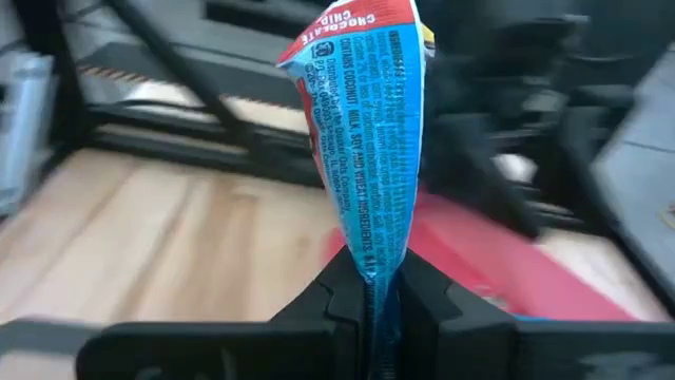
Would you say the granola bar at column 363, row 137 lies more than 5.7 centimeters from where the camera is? yes
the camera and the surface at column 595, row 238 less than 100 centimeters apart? yes
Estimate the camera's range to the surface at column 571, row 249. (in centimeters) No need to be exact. approximately 47 centimeters
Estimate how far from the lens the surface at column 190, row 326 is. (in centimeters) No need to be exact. approximately 4 centimeters
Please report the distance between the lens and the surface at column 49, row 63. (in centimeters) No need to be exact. approximately 32 centimeters
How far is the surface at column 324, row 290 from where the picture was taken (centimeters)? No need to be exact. approximately 7 centimeters
